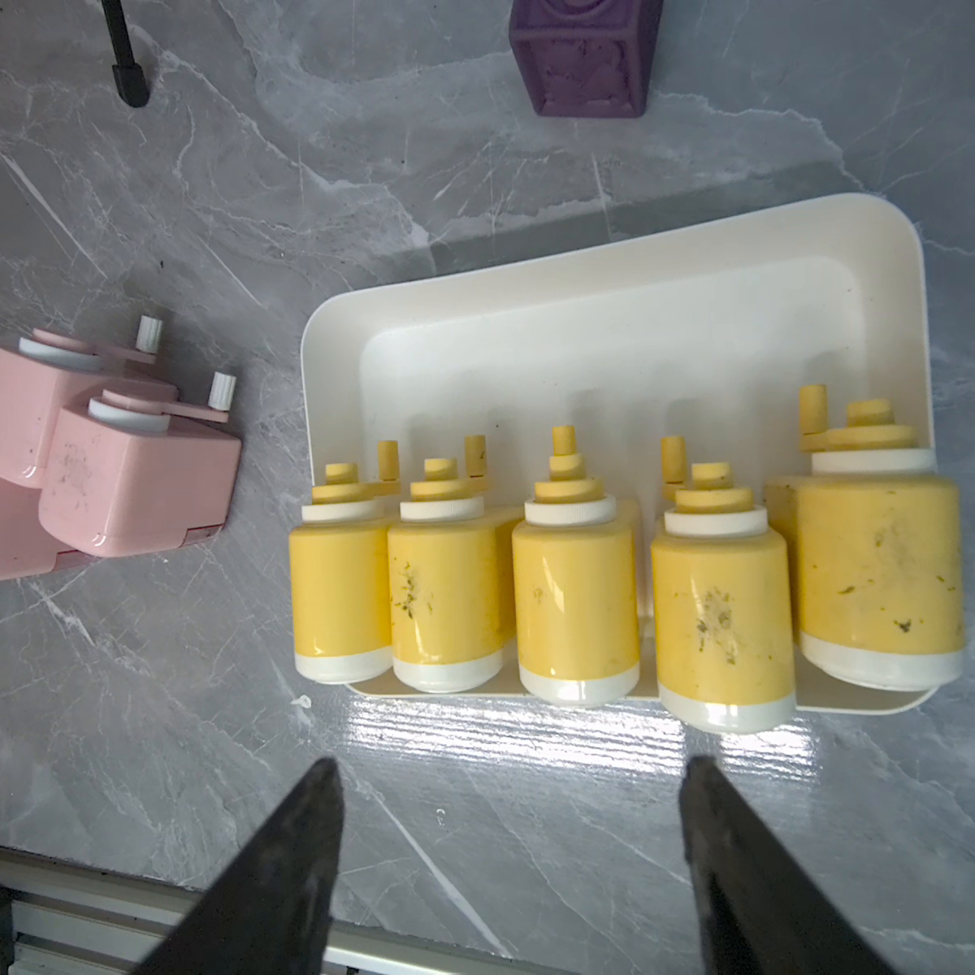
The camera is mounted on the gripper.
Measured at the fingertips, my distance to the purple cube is 25.8 cm.
